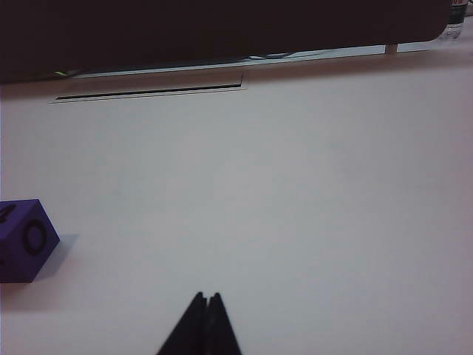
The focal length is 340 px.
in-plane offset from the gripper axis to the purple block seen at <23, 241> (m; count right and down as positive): (-0.172, 0.108)
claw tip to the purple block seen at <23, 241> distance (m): 0.248
